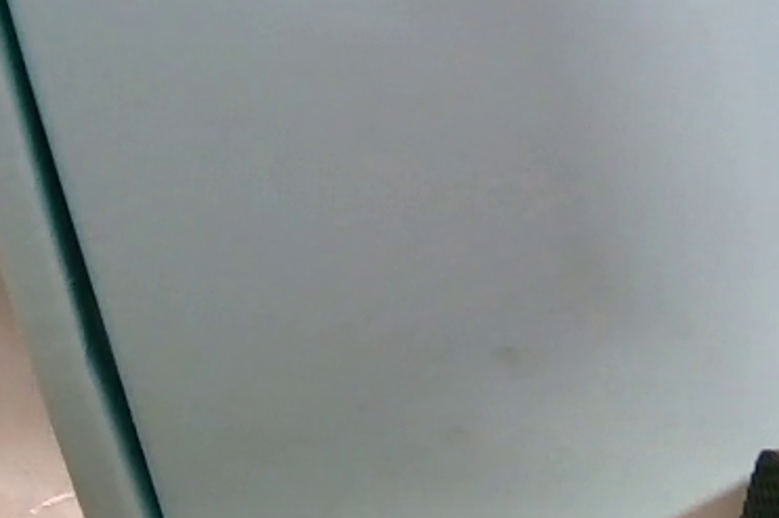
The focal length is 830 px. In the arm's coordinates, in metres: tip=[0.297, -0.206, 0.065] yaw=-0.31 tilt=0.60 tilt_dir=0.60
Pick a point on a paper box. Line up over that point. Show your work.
Paper box: at (477, 221)
Where the gripper would land: (320, 464)
Offset right in the image ≈ 0.022 m
Offset up in the image ≈ 0.030 m
Image right, in the arm's axes = (cos(yaw), sin(yaw)) = (cos(-0.31), sin(-0.31)) = (0.952, -0.305)
Image up, in the arm's axes = (-sin(yaw), cos(yaw)) = (0.305, 0.952)
Move = offset right · image right + offset up · image up = 0.022 · (0.952, -0.305) + 0.030 · (0.305, 0.952) = (0.030, 0.022) m
Target = tip + move = (0.297, -0.206) + (0.030, 0.022) = (0.327, -0.184) m
Length of the move = √(0.030² + 0.022²) = 0.037 m
Already lined up (within 0.02 m)? 0.037 ≥ 0.02, so no
